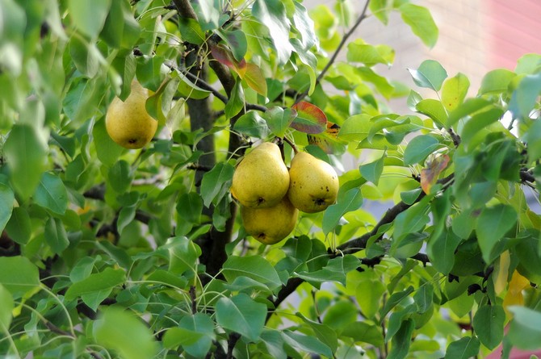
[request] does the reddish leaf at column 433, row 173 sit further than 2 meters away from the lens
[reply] No.
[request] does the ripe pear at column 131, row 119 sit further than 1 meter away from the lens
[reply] Yes.
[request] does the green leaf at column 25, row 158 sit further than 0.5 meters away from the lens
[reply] Yes.
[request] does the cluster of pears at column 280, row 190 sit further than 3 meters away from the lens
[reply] No.
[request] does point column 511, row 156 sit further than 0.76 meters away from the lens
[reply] Yes.
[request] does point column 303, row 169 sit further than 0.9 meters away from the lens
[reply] Yes.
